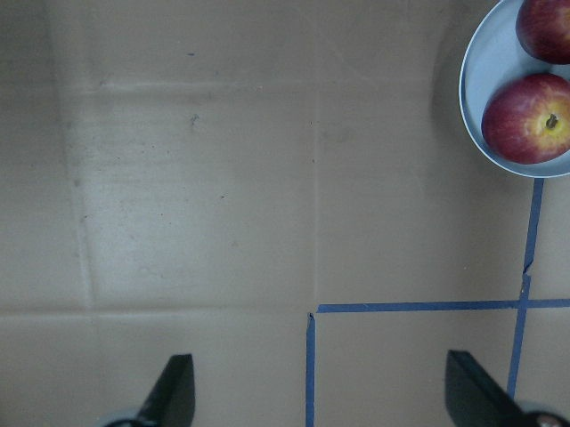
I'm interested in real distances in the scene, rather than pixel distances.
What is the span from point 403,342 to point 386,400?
0.258 feet

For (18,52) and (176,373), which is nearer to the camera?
(176,373)

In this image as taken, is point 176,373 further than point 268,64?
No

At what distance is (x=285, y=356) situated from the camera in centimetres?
46.9

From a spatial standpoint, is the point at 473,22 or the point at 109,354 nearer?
the point at 473,22

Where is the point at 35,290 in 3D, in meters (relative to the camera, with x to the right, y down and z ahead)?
(-0.277, 0.087, 0.445)

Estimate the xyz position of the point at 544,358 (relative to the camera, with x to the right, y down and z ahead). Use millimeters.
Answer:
(295, 172, 475)

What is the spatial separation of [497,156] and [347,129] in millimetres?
147

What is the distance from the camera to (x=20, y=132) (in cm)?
40.7

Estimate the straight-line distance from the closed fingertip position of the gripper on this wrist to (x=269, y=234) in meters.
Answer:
0.280

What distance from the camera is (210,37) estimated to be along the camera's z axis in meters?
0.391

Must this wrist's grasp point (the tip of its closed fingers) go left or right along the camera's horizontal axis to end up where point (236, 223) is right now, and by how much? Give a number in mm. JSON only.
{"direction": "left", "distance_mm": 67}

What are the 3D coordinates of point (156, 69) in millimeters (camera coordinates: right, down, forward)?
(-129, -136, 396)

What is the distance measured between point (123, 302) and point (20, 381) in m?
0.162

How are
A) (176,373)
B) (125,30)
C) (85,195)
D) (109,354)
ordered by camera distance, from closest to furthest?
1. (176,373)
2. (125,30)
3. (85,195)
4. (109,354)

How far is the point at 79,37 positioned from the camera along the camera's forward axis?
38.9 centimetres

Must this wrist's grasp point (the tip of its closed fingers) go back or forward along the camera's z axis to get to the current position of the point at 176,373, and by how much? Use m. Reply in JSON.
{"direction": "back", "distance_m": 0.031}

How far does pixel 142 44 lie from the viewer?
391 mm

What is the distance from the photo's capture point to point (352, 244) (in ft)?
1.441

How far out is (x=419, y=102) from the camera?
40.7 centimetres

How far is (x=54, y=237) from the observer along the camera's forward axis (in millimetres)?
432

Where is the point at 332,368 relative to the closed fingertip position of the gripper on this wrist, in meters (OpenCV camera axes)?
(0.038, 0.122, 0.314)

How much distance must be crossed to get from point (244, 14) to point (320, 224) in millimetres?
218

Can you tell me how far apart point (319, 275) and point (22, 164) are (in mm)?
325

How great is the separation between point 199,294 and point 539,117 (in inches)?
14.44

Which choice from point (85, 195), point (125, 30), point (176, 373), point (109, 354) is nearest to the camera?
point (176, 373)

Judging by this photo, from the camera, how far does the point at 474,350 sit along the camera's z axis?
0.471m
